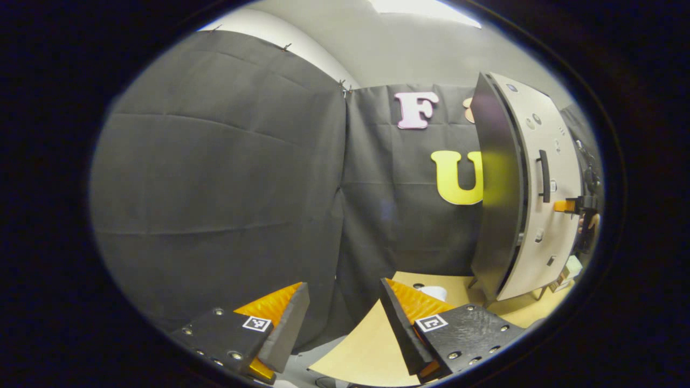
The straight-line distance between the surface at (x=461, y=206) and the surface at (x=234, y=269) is 1056 millimeters.
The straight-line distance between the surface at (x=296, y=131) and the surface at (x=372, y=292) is 1166 millimeters.
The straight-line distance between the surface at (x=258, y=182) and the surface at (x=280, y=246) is 304 millimeters.
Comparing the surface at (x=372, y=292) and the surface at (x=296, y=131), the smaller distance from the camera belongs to the surface at (x=296, y=131).
